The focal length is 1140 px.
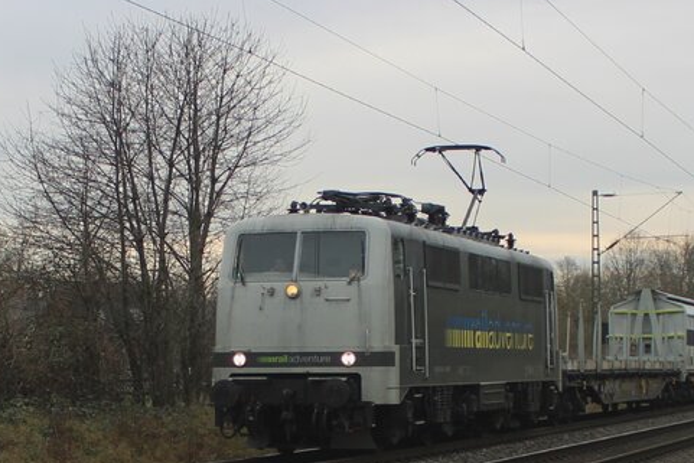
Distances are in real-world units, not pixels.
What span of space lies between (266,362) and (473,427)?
616 cm

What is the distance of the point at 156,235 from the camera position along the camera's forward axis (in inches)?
927

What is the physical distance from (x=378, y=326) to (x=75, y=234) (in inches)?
373

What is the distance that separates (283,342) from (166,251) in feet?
26.5

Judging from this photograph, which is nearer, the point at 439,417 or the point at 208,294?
the point at 439,417

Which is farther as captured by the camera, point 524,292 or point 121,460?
point 524,292

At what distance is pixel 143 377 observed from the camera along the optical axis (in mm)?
23193

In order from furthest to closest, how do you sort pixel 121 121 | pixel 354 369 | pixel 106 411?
pixel 121 121, pixel 106 411, pixel 354 369

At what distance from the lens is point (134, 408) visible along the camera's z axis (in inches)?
794

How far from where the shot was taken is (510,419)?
2238 cm

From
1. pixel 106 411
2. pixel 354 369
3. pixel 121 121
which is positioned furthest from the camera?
pixel 121 121

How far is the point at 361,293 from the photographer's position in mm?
15877

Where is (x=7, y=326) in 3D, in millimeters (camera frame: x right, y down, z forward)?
(-5755, 1666, 20217)

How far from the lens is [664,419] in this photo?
89.6 feet

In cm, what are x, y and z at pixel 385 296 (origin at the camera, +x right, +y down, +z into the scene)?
(55, 91, 1587)

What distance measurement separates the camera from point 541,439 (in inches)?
813

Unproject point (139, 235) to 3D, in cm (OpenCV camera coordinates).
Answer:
(-409, 12, 2335)

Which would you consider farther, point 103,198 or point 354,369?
point 103,198

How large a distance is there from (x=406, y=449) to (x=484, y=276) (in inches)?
133

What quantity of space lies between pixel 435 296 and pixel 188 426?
4916mm

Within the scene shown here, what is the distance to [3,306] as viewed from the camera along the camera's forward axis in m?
20.3

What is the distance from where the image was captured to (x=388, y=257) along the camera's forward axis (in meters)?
16.0

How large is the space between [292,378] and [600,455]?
18.0 feet
